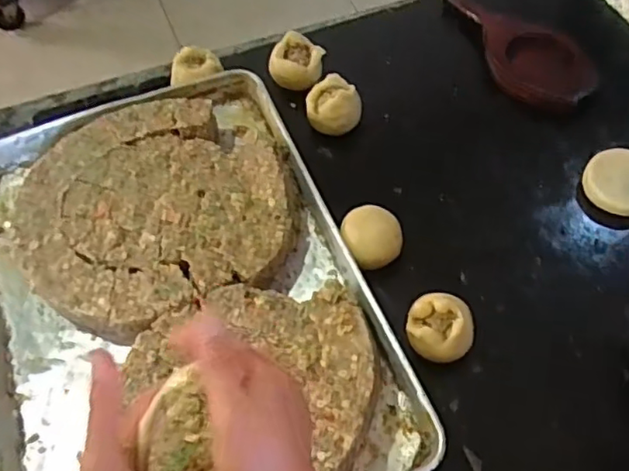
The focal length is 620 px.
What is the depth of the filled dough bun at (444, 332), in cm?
68.2
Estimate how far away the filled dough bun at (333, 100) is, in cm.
86.3
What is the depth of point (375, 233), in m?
0.728
